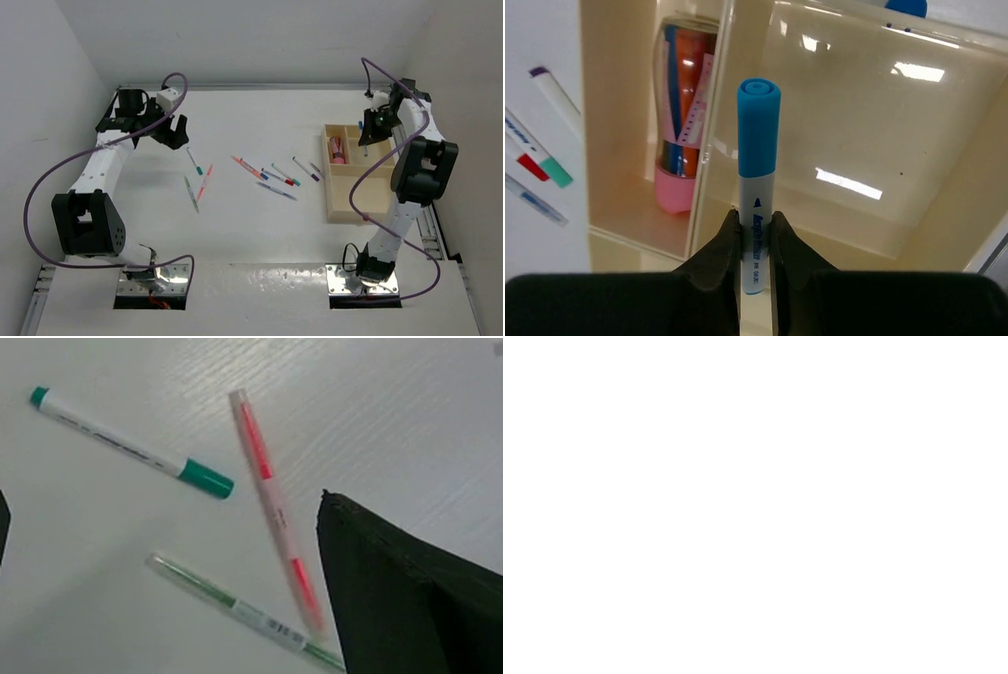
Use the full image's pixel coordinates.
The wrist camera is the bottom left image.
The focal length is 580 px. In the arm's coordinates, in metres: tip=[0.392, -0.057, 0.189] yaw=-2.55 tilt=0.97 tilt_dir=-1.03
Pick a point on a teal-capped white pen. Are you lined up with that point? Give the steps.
Teal-capped white pen: pixel (131, 445)
Spot straight below the gripper: (145, 498)
Error right in the picture ≈ -0.008 m
Error up in the picture ≈ 0.029 m
Picture right, in the arm's axes = (cos(yaw), sin(yaw)) = (cos(-2.55), sin(-2.55)) = (-0.830, -0.558)
Picture up, in the arm's axes = (-sin(yaw), cos(yaw)) = (0.558, -0.830)
Move = error right × picture right + error up × picture up = -0.008 × (-0.830, -0.558) + 0.029 × (0.558, -0.830) = (0.023, -0.020) m
Goal = tip + move = (0.392, -0.057) + (0.023, -0.020) = (0.415, -0.077) m
Distance to move = √(0.023² + (-0.020)²) = 0.030 m
Lined up (within 0.02 m)? 0.030 ≥ 0.02, so no
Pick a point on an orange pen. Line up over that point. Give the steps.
Orange pen: pixel (273, 511)
Spot straight below the gripper: (145, 498)
Error right in the picture ≈ 0.073 m
Error up in the picture ≈ -0.008 m
Picture right, in the arm's axes = (cos(yaw), sin(yaw)) = (cos(-2.55), sin(-2.55)) = (-0.830, -0.558)
Picture up, in the arm's axes = (-sin(yaw), cos(yaw)) = (0.558, -0.830)
Move = error right × picture right + error up × picture up = 0.073 × (-0.830, -0.558) + (-0.008) × (0.558, -0.830) = (-0.065, -0.034) m
Goal = tip + move = (0.392, -0.057) + (-0.065, -0.034) = (0.327, -0.091) m
Distance to move = √((-0.065)² + (-0.034)²) = 0.073 m
Lined up before the move (within 0.02 m)? 0.073 ≥ 0.02, so no
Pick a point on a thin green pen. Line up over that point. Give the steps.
Thin green pen: pixel (247, 616)
Spot straight below the gripper: (145, 498)
Error right in the picture ≈ 0.058 m
Error up in the picture ≈ -0.066 m
Picture right, in the arm's axes = (cos(yaw), sin(yaw)) = (cos(-2.55), sin(-2.55)) = (-0.830, -0.558)
Picture up, in the arm's axes = (-sin(yaw), cos(yaw)) = (0.558, -0.830)
Move = error right × picture right + error up × picture up = 0.058 × (-0.830, -0.558) + (-0.066) × (0.558, -0.830) = (-0.085, 0.022) m
Goal = tip + move = (0.392, -0.057) + (-0.085, 0.022) = (0.307, -0.035) m
Distance to move = √((-0.085)² + 0.022²) = 0.088 m
Lined up before the move (within 0.02 m)? 0.088 ≥ 0.02, so no
